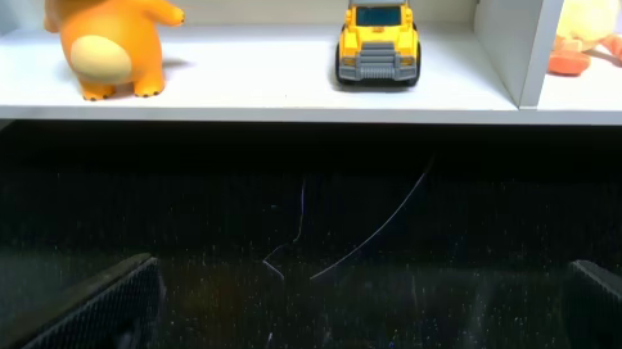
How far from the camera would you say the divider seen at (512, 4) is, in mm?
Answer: 298 mm
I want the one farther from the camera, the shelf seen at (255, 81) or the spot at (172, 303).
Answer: the shelf seen at (255, 81)
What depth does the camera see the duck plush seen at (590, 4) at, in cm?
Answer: 31 cm
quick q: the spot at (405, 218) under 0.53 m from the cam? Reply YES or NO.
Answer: YES
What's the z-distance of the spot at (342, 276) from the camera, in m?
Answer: 0.29 m
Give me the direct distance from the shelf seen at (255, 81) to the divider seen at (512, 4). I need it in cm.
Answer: 21 cm
